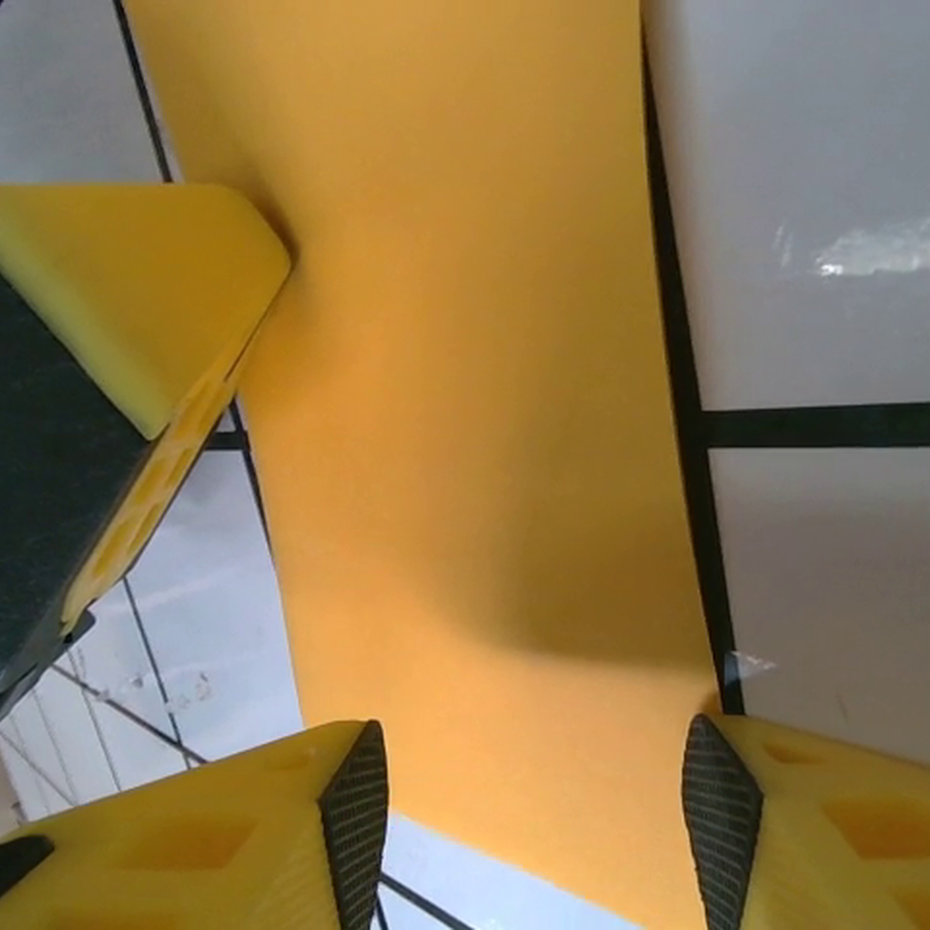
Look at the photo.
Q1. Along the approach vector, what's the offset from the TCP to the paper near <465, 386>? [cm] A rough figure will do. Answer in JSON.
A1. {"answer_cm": 3}

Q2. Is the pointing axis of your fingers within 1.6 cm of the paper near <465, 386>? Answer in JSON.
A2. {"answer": false}

